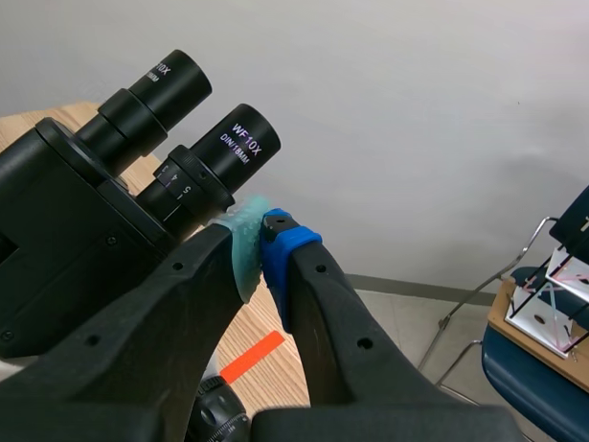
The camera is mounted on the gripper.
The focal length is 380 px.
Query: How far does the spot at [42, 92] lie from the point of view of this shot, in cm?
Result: It's roughly 99.1 centimetres from the lens.
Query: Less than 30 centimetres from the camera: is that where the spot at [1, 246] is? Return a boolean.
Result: True
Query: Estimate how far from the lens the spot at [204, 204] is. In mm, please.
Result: Somewhere near 154 millimetres.
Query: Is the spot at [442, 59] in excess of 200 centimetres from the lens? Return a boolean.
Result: False
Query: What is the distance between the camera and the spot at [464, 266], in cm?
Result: I'd say 134.9 centimetres.
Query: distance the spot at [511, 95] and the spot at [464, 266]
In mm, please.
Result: Estimated: 645 millimetres.
